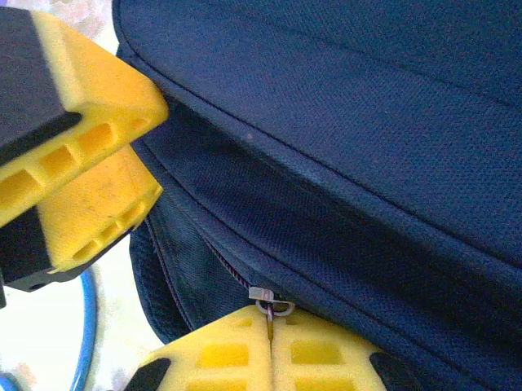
In this wrist-cam shot, should you move up or down to point straight at the backpack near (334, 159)?
A: down
B: up
B
My fingers vs the backpack: how far apart, left to right?
Right by 15mm.
